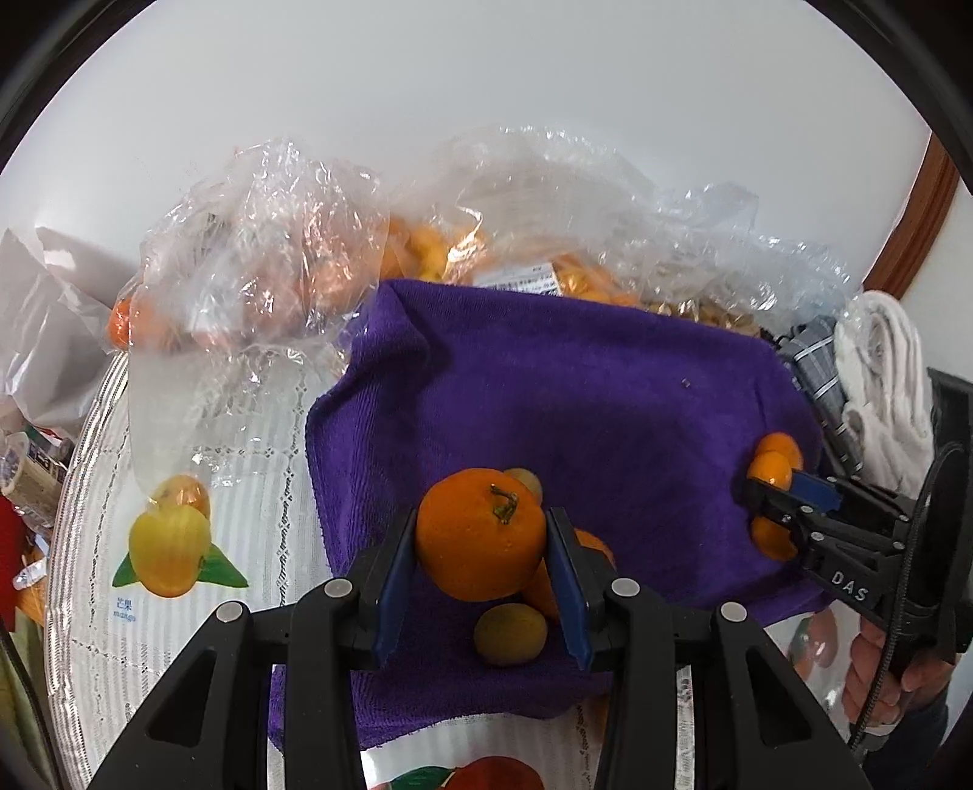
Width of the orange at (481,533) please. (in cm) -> 3.8
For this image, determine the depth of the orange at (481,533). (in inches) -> 3.9
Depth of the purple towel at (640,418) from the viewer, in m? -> 0.221
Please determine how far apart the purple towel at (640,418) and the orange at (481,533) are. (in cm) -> 16.0
